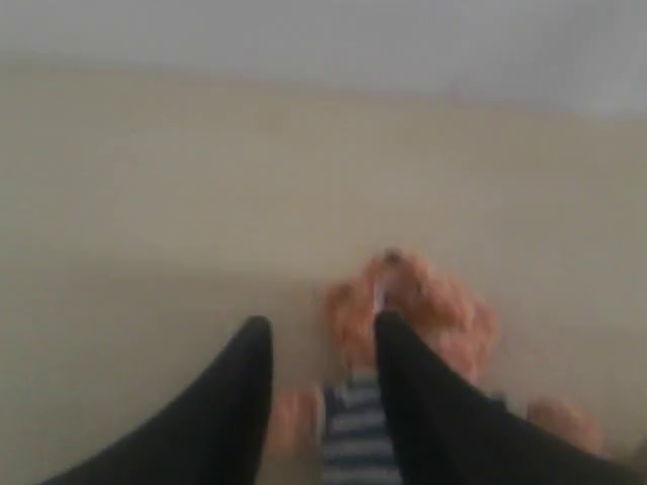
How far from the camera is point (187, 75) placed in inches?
23.05

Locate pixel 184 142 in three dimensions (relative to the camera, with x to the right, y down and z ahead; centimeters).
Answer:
(-15.0, -8.5, 54.6)

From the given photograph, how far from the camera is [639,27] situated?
1.545ft

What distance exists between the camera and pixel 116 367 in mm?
404

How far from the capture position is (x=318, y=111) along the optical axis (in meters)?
0.585

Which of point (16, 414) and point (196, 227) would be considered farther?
point (196, 227)

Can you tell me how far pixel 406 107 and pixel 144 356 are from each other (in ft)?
1.298

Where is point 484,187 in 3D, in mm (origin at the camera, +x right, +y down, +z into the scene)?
(175, -35, 535)

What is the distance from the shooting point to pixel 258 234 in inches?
19.11

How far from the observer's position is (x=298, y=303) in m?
0.447

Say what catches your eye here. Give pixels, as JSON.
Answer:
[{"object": "teddy bear", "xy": [425, 302]}]

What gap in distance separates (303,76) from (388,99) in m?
0.104

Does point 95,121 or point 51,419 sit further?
point 95,121

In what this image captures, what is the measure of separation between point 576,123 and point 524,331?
0.944 ft

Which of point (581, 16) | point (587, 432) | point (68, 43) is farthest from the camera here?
point (68, 43)

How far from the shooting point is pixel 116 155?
1.741 feet

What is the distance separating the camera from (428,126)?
1.907 ft

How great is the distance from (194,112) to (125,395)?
31.7 centimetres
